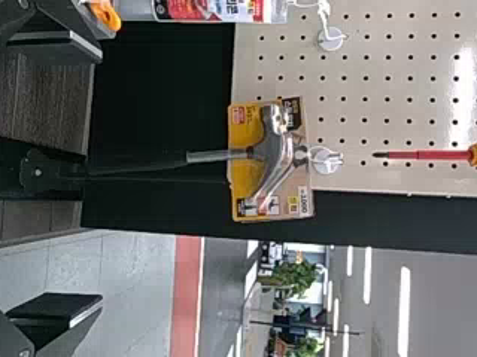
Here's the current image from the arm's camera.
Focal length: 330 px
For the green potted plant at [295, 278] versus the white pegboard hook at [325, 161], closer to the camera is the white pegboard hook.
